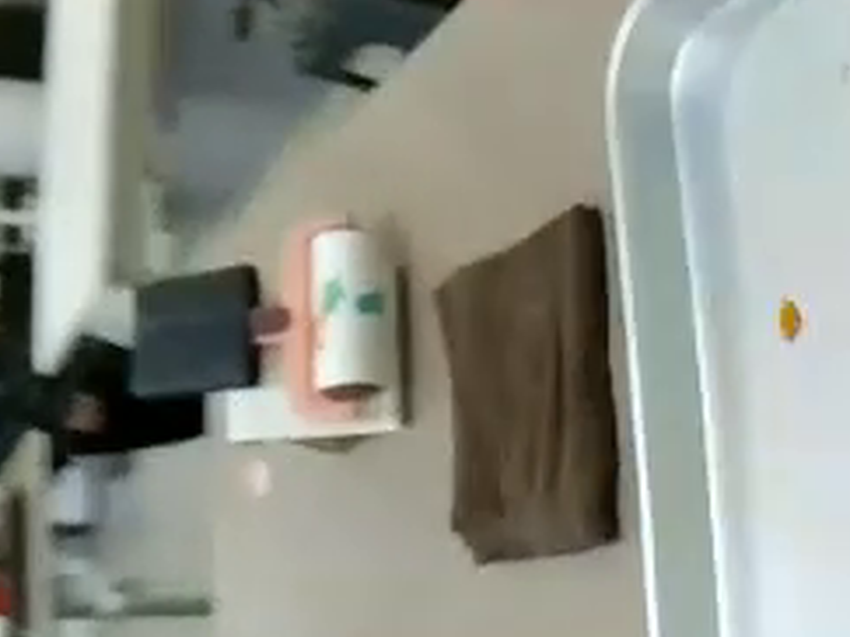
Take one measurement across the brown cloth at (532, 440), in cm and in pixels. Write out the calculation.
Actual size ~ 16.0 cm
Edges: (519, 243), (540, 554)
Size in pixels = sqrt((540 - 519)**2 + (554 - 243)**2) = 312 px
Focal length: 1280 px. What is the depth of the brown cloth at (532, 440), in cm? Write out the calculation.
Depth = focal length * actual size / size in pixels = 1280 * 16.0 / 312 = 65.6 cm
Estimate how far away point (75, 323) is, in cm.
206.6
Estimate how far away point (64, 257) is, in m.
2.127
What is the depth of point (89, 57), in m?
2.120
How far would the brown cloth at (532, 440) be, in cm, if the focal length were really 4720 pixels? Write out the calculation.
Depth = focal length * actual size / size in pixels = 4720 * 16.0 / 312 = 242.1 cm
